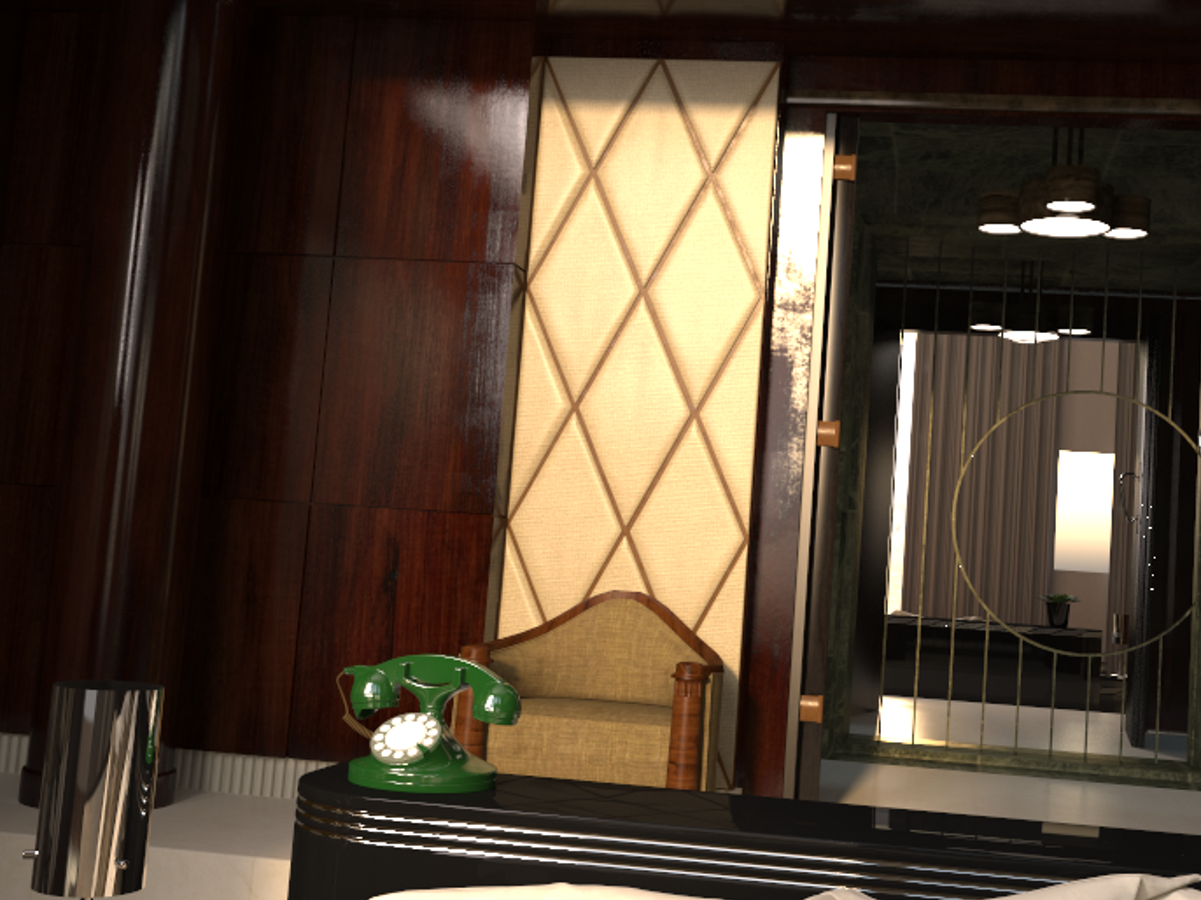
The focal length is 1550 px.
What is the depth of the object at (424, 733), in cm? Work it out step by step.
Edges: (346, 716), (520, 716)
Physical span ≈ 18.2 cm
Span in pixels = 520 − 346 = 174 px
Distance = focal length × physical span / span in pixels = 1550 × 18.2 / 174 = 162.1 cm
